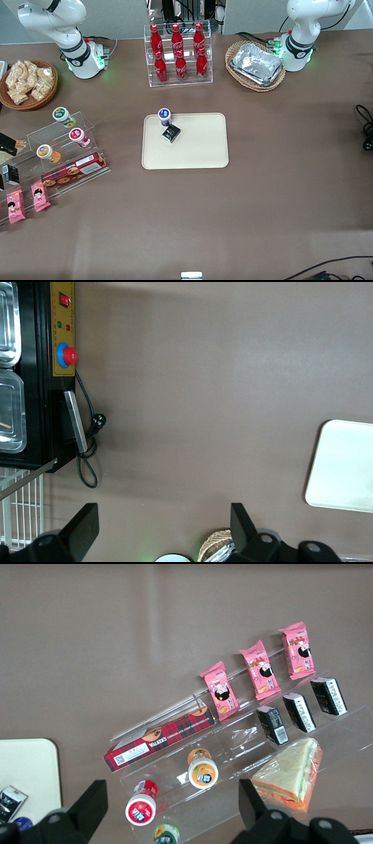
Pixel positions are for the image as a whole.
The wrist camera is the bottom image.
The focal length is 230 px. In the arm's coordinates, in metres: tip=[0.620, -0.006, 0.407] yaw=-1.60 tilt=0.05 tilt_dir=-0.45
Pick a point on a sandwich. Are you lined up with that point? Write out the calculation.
Sandwich: at (289, 771)
Going straight down, the gripper lands at: (182, 717)
Error right in the image ≈ 0.176 m
Error up in the image ≈ -0.078 m
Image right, in the arm's axes = (cos(yaw), sin(yaw)) = (cos(-1.60), sin(-1.60)) = (-0.029, -1.000)
Image up, in the arm's axes = (-sin(yaw), cos(yaw)) = (1.000, -0.029)
Move = error right × image right + error up × image up = 0.176 × (-0.029, -1.000) + (-0.078) × (1.000, -0.029) = (-0.083, -0.174) m
New position = tip + move = (0.620, -0.006) + (-0.083, -0.174) = (0.537, -0.180) m
Distance to move = √((-0.083)² + (-0.174)²) = 0.193 m
Lined up (within 0.02 m)? 0.193 ≥ 0.02, so no
